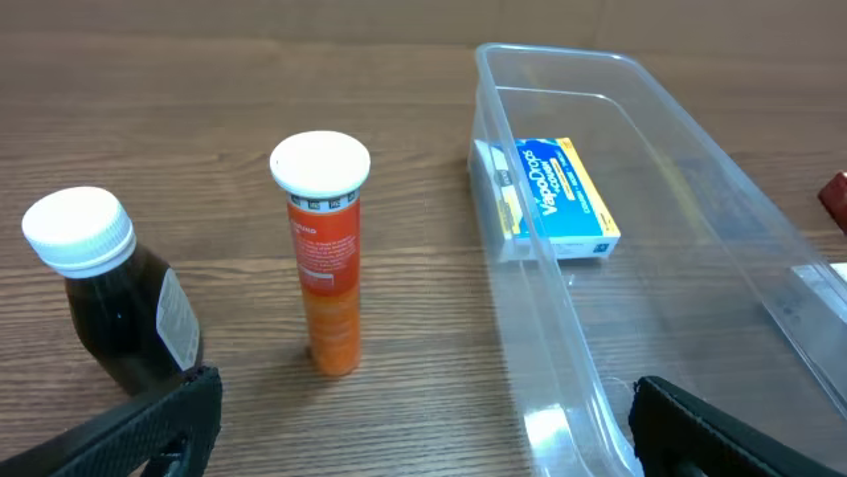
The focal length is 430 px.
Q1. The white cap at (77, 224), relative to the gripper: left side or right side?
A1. left

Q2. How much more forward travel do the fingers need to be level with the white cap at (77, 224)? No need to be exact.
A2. 6 cm

